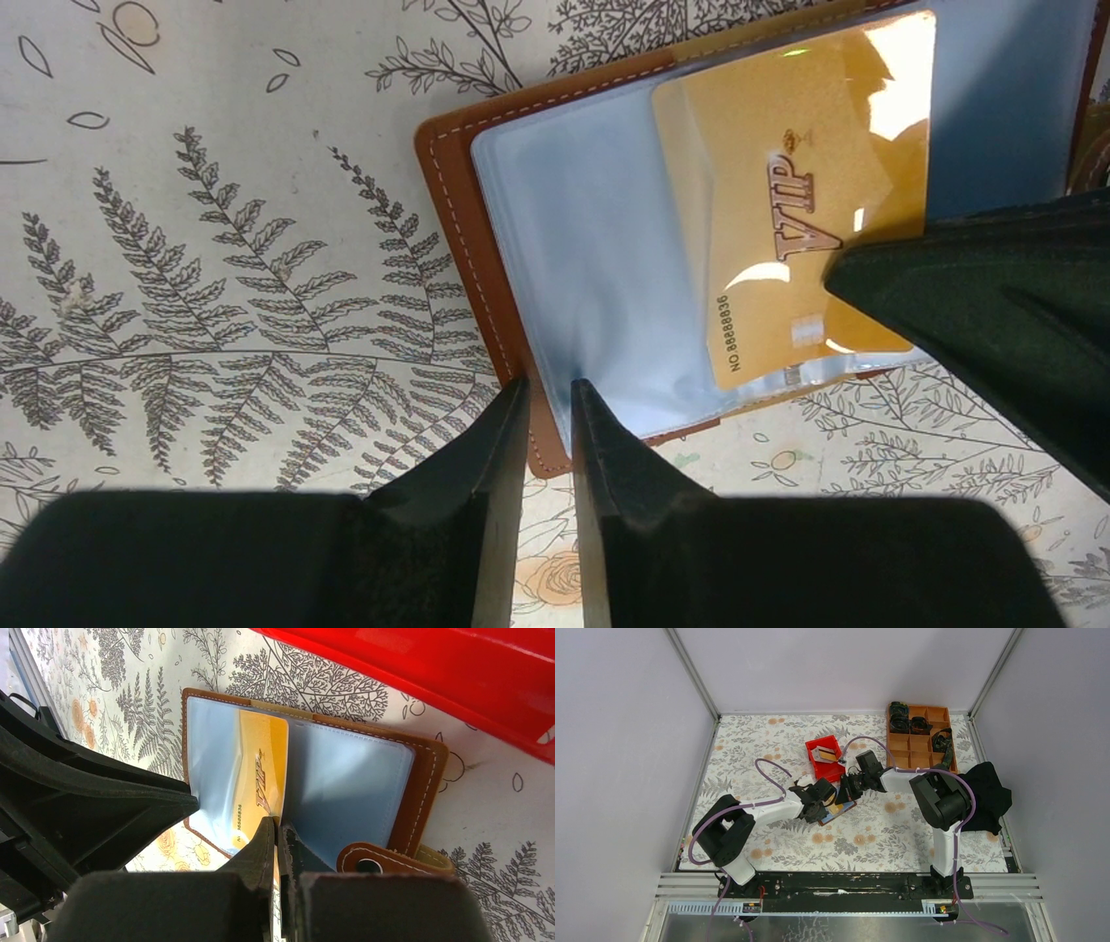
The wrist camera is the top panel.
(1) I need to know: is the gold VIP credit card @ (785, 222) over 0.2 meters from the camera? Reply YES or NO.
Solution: NO
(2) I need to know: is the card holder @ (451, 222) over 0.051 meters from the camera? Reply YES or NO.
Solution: YES
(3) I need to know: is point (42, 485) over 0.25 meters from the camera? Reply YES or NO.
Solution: NO
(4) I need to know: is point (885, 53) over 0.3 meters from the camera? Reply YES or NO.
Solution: NO
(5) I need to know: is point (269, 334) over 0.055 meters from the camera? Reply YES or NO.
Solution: YES
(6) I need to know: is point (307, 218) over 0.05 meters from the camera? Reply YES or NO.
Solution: YES
